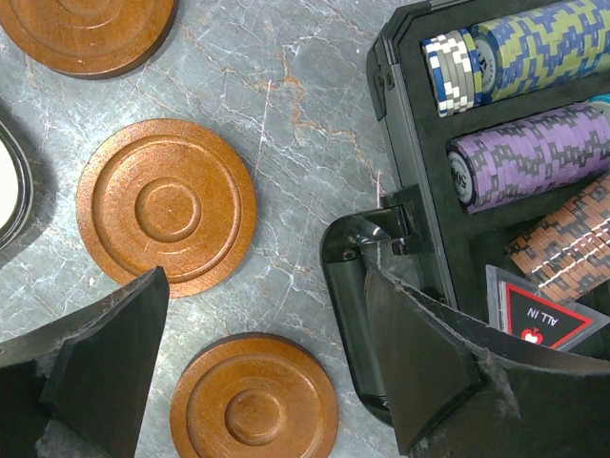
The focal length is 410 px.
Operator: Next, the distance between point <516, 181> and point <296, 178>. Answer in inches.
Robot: approx. 4.8 inches
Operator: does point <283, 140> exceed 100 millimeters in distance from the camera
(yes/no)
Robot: yes
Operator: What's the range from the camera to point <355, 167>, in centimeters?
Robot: approx. 26.6 centimeters
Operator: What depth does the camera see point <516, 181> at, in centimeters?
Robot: approx. 20.7 centimeters
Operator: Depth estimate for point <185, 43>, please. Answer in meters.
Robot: approx. 0.248 meters
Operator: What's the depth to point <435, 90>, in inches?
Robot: approx. 8.3 inches
